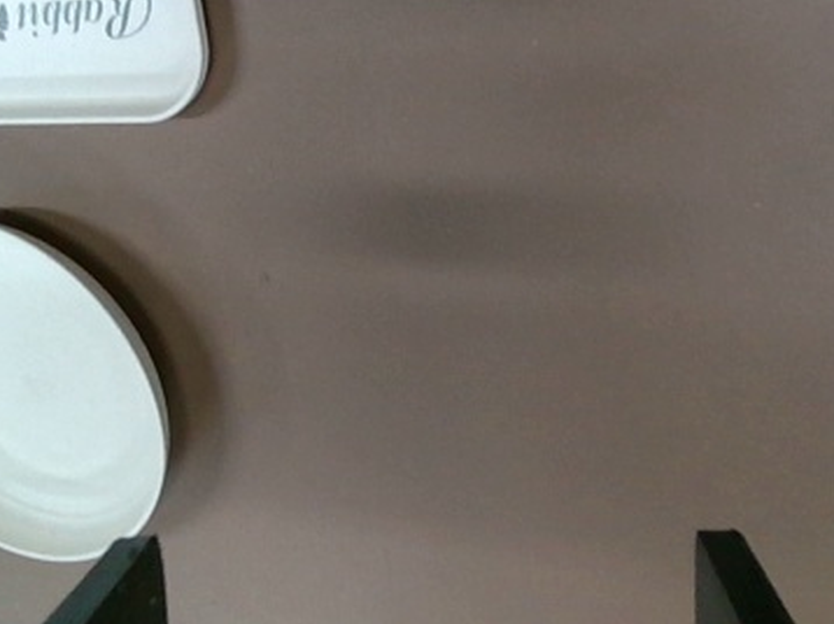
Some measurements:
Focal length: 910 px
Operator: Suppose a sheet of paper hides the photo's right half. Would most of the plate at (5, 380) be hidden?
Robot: no
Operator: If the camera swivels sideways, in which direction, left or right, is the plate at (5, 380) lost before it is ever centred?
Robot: right
